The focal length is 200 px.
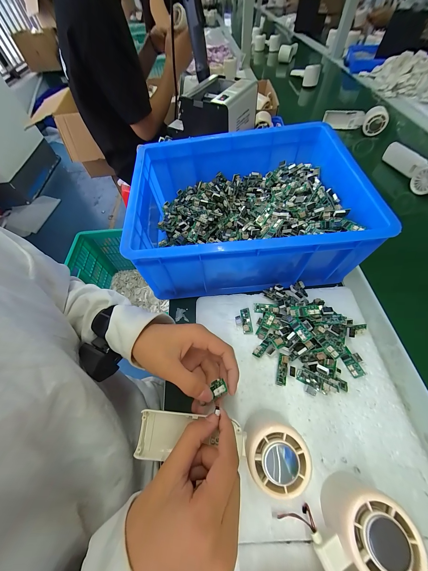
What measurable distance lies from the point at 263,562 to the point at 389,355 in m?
0.271

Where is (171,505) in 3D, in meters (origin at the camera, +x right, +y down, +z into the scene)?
(-0.032, 0.164, 0.148)

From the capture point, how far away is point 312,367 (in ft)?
0.819

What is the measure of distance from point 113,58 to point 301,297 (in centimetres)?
80.3

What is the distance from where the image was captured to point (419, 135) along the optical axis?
2.085ft

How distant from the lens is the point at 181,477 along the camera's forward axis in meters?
0.166

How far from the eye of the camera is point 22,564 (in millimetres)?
152

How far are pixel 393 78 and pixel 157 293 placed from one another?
111.1cm

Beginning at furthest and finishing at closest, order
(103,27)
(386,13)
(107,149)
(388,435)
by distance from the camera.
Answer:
(386,13)
(107,149)
(103,27)
(388,435)

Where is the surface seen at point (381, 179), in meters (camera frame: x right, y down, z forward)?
(0.435, -0.275, 0.516)

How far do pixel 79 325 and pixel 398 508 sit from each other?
15.43 inches

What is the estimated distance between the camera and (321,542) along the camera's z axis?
17.0cm

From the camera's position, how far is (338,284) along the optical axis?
33.5 cm

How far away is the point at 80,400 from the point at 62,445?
0.047 m

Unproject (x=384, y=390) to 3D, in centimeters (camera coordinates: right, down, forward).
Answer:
(21.1, 13.0, 24.7)

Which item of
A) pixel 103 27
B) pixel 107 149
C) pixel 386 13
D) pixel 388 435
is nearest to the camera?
pixel 388 435

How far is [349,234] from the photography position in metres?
0.234

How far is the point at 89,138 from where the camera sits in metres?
0.987

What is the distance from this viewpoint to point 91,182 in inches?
66.09

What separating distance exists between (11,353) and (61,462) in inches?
5.39

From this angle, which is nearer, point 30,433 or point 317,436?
point 30,433

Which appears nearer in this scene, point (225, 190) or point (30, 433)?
point (30, 433)

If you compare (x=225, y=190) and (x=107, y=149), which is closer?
(x=225, y=190)
